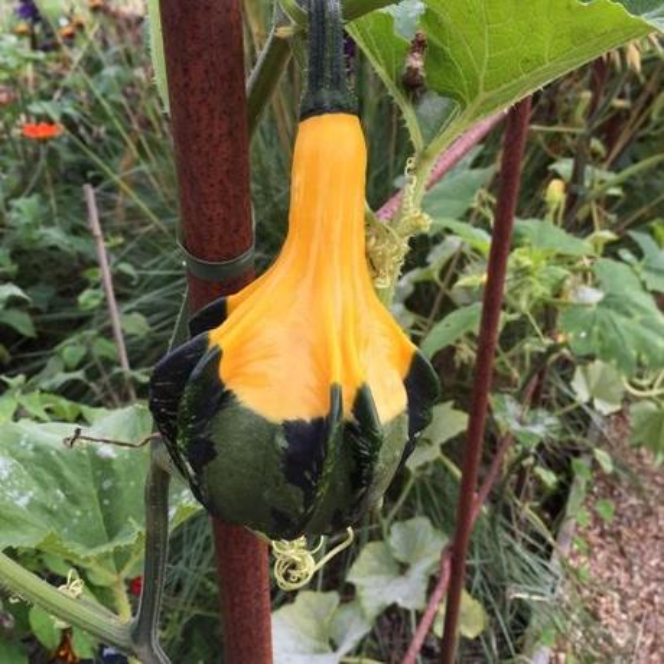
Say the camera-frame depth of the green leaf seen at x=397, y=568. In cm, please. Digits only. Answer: 89.7
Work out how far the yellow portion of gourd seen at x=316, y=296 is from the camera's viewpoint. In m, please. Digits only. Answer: 0.459
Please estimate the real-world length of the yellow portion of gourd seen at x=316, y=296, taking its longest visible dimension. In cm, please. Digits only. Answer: 10.0
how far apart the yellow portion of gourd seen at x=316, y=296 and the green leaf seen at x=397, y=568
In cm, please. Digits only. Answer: 46.8
